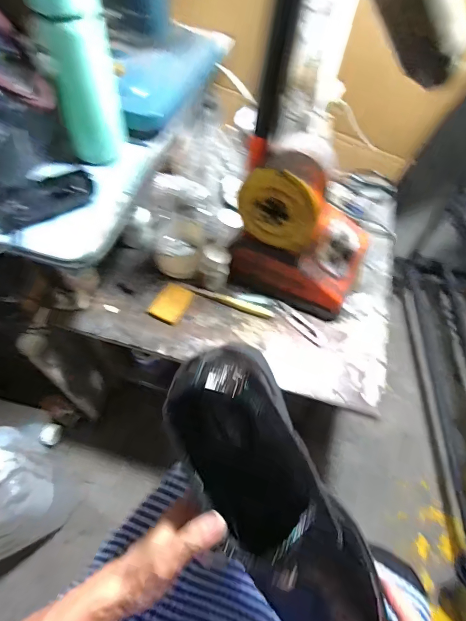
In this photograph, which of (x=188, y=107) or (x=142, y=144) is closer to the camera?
(x=142, y=144)

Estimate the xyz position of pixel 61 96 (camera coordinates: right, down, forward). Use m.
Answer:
(-0.207, -0.257, 0.431)

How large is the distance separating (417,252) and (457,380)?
36.7 centimetres

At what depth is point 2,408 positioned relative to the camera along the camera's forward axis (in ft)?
2.601

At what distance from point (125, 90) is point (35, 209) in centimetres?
23.4

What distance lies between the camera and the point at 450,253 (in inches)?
38.70

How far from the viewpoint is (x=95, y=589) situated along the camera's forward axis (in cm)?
27.0

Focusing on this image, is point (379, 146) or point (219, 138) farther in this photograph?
point (379, 146)

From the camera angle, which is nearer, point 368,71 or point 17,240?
point 17,240

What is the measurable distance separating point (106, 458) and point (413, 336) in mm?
895

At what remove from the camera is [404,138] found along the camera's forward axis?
0.815 meters

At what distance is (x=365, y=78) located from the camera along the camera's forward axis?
30.95 inches

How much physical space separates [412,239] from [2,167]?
980 millimetres

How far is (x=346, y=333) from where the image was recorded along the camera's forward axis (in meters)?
0.602

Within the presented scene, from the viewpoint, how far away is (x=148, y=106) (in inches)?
20.85

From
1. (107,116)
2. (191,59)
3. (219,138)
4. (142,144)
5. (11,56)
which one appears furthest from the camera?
(219,138)

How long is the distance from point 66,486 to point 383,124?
1.091 meters

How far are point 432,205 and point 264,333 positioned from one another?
65.5cm

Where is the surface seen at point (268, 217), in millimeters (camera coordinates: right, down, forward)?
(53, -139, 535)

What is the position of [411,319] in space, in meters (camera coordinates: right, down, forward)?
(0.529, 0.027, 1.063)

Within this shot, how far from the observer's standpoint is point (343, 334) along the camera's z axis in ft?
1.970

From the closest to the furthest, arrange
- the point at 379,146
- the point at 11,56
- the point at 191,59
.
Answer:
the point at 11,56 → the point at 191,59 → the point at 379,146

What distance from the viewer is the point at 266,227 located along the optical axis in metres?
0.548
